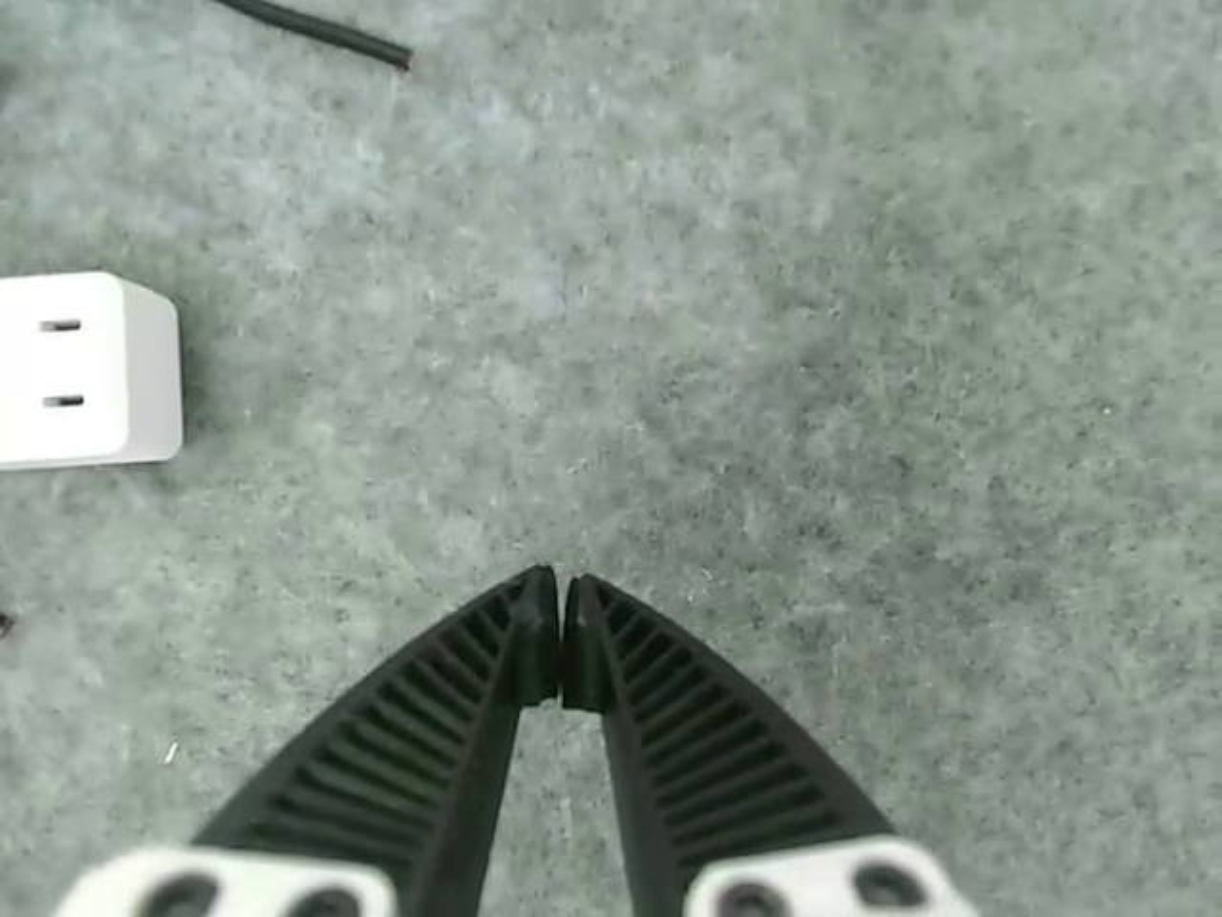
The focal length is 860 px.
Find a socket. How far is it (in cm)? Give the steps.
Pixel: (86, 373)
Edge pixels: (91, 272), (91, 465)
Apparent span = 465 - 272 = 193 px
Real span ≈ 3.1 cm
Distance = focal length × real span / apparent span = 860 × 3.1 / 193 = 13.8 cm
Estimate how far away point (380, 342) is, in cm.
15.8
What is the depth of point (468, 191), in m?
0.160
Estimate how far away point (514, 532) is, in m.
0.158
